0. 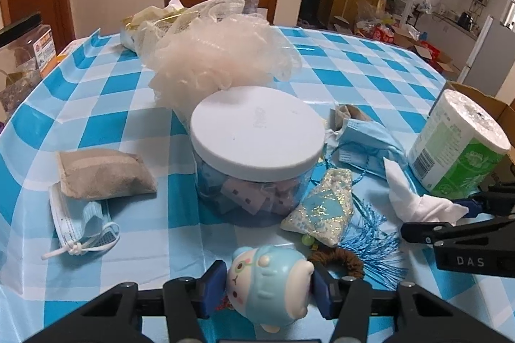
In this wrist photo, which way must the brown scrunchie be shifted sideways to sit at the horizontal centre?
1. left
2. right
1.
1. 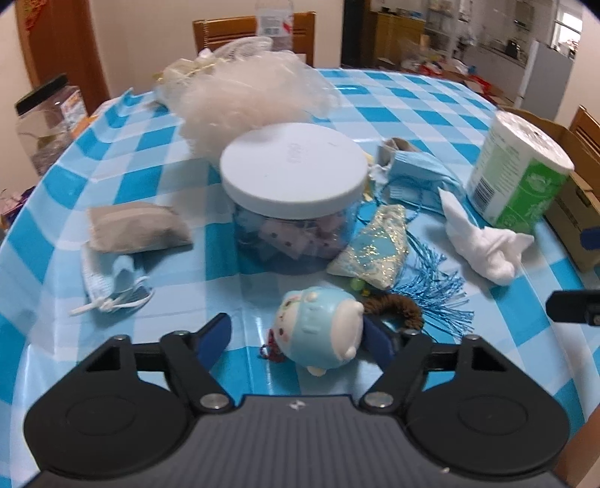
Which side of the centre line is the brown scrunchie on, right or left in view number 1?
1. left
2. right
2.
